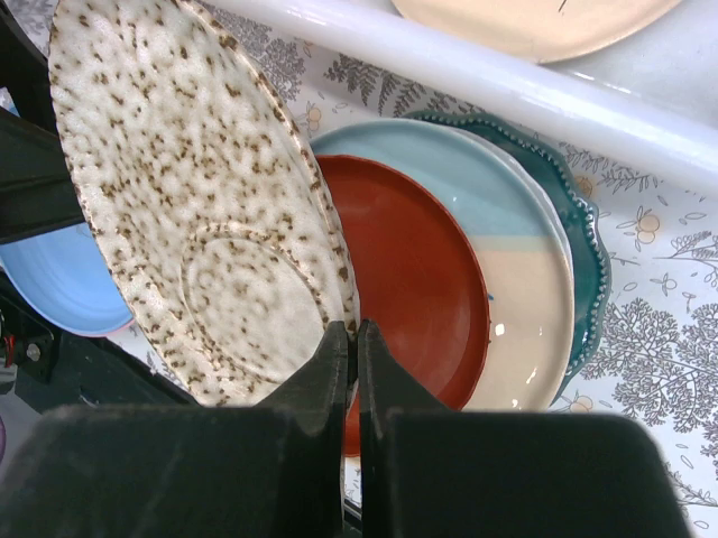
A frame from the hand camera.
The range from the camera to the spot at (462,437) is 3.3 cm.
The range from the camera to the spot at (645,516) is 2.9 cm.
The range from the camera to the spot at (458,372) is 23.9 cm.
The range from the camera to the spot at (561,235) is 21.9 cm.
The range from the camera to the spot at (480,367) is 21.9 cm.
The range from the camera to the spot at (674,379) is 25.3 cm.
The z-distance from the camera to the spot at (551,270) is 21.6 cm.
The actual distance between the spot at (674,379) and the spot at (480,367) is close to 12.8 cm.
